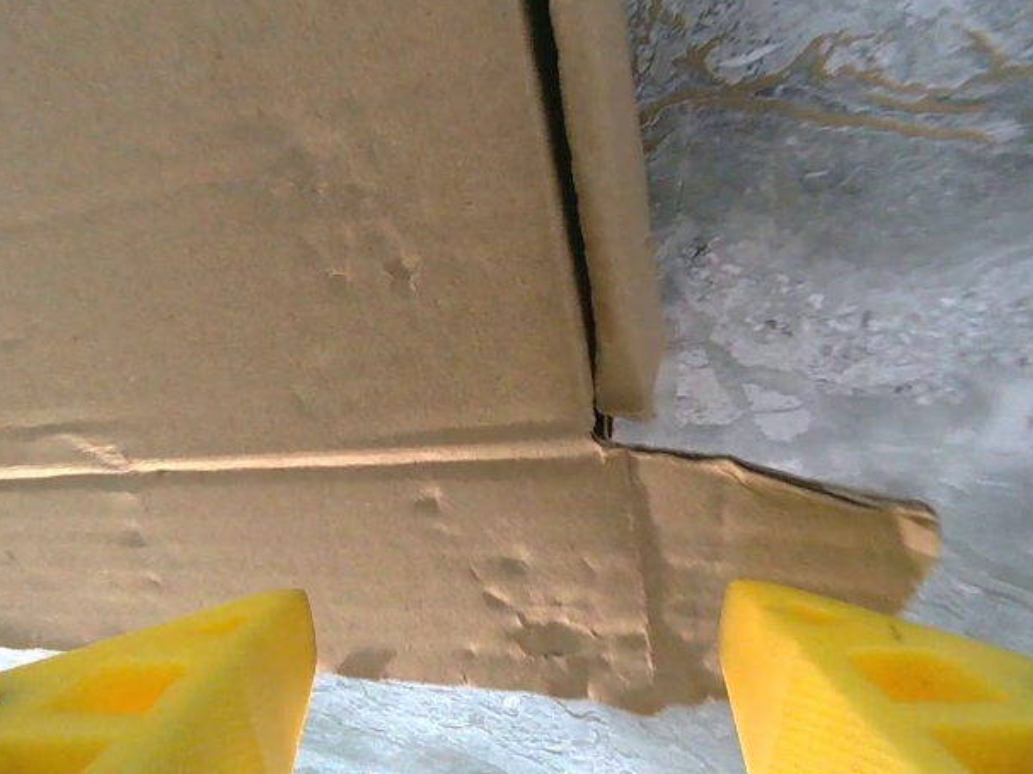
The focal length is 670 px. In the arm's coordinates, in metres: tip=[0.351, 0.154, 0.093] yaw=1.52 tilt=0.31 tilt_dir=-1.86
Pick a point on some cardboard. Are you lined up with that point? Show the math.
Cardboard: at (309, 270)
Going straight down, the gripper lands at: (545, 551)
Error right in the image ≈ -0.037 m
Error up in the image ≈ 0.044 m
Image right, in the arm's axes = (cos(yaw), sin(yaw)) = (cos(1.52), sin(1.52)) = (0.051, 0.999)
Image up, in the arm's axes = (-sin(yaw), cos(yaw)) = (-0.999, 0.051)
Move = error right × image right + error up × image up = -0.037 × (0.051, 0.999) + 0.044 × (-0.999, 0.051) = (-0.046, -0.035) m
New position = tip + move = (0.351, 0.154) + (-0.046, -0.035) = (0.305, 0.119) m
Length of the move = √((-0.046)² + (-0.035)²) = 0.058 m
Lined up (within 0.02 m)? 0.058 ≥ 0.02, so no
